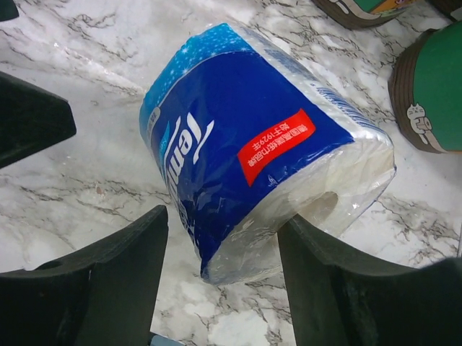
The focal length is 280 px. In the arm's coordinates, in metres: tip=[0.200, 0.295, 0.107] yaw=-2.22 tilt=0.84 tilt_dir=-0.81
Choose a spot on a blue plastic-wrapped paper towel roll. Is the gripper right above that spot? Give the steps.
Blue plastic-wrapped paper towel roll: pixel (255, 145)
Where the gripper would land: (221, 211)
Gap right in the picture ≈ 0.006 m
Gap up in the picture ≈ 0.031 m
Picture right, in the arm's axes = (cos(yaw), sin(yaw)) = (cos(-2.22), sin(-2.22)) = (-0.605, -0.797)
Picture up, in the arm's axes = (-sin(yaw), cos(yaw)) = (0.797, -0.605)
Move = gap right × picture right + gap up × picture up = 0.006 × (-0.605, -0.797) + 0.031 × (0.797, -0.605) = (0.021, -0.024) m
New position = tip + move = (0.200, 0.295) + (0.021, -0.024) = (0.221, 0.271) m
Distance to move = √(0.021² + (-0.024)²) = 0.032 m
Lined up (within 0.02 m)? 0.032 ≥ 0.02, so no
